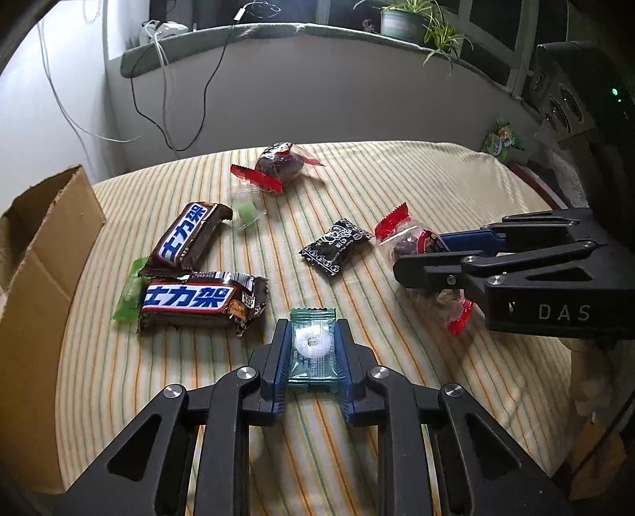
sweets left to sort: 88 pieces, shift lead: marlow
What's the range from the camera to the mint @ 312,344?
11.6 centimeters
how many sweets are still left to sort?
there are 88 pieces left to sort.
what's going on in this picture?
black gripper arms reach over a striped cloth scattered with wrapped sweets, with a cardboard box off to the left.
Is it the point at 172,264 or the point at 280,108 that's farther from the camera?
the point at 280,108
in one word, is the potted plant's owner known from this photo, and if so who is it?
unknown
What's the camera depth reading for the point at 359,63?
44.0 centimeters
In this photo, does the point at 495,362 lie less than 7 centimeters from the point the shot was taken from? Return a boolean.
false
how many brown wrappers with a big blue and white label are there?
just two
